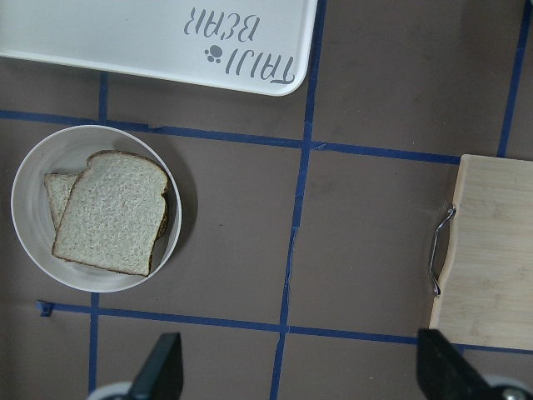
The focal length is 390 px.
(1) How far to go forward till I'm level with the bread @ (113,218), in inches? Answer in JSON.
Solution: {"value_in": 10.6}
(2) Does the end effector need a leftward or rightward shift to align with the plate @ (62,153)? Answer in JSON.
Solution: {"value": "left"}
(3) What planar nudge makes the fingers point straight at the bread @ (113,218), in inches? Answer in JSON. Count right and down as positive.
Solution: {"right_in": -7.2, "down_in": -0.3}
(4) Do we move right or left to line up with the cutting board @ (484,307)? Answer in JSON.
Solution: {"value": "right"}
